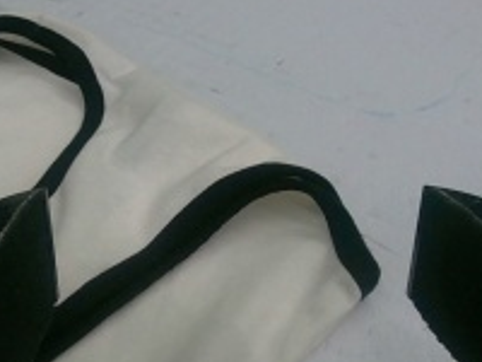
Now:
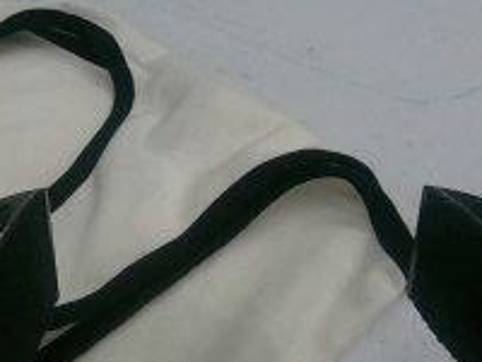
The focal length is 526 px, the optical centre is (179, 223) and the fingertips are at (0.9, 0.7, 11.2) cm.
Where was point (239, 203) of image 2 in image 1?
[202, 217]
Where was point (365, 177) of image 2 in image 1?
[324, 190]
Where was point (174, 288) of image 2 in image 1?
[134, 302]
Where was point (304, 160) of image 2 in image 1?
[266, 173]
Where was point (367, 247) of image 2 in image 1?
[325, 259]
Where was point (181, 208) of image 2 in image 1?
[145, 223]
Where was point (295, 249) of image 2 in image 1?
[253, 262]
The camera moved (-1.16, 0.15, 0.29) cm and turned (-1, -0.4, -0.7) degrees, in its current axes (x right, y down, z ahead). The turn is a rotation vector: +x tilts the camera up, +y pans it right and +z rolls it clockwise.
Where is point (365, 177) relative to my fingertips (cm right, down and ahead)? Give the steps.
Same point in image 1: (324, 190)
Lens distortion: small
Corrected for the turn = (324, 190) rotated by (1, 0.4, 0.7) degrees = (329, 183)
Shift in x = 329 - 365 = -36 px
Pixels from centre = 329 - 179 = 150 px
Depth = (focal length * move right - pixels from centre * move ahead) / shift = (526 * (-1.16) - 150 * 0.29) / (-36) = (-610.16 - 43.5) / (-36) = -653.66 / (-36) = 18.2 cm
Right of the camera = (x - centre x) * depth / focal length = (365 - 179) * 18.2 / 526 = 6.4 cm
Down from the camera = (y - centre y) * depth / focal length = (177 - 223) * 18.2 / 526 = -1.6 cm
Offset = (right, down, depth) - fingertips = (6.4, -1.6, 18.2) - (0.9, 0.7, 11.2) = (5.5, -2.3, 7.0) cm
Between the fingers? no
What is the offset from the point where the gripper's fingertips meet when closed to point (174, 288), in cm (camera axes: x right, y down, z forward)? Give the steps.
Same point in image 1: (134, 302)
Lens distortion: small
Corrected for the turn = (134, 302) rotated by (1, 0.4, 0.7) degrees = (137, 292)
Shift in x = 137 - 174 = -37 px
Pixels from centre = 137 - 179 = -42 px
Depth = (focal length * move right - pixels from centre * move ahead) / shift = (526 * (-1.16) - (-42) * 0.29) / (-37) = (-610.16 - (-12.18)) / (-37) = -597.98 / (-37) = 16.2 cm
Right of the camera = (x - centre x) * depth / focal length = (174 - 179) * 16.2 / 526 = -0.2 cm
Down from the camera = (y - centre y) * depth / focal length = (288 - 223) * 16.2 / 526 = 2.0 cm
Offset = (right, down, depth) - fingertips = (-0.2, 2.0, 16.2) - (0.9, 0.7, 11.2) = (-1.1, 1.3, 5.0) cm
Between the fingers? no
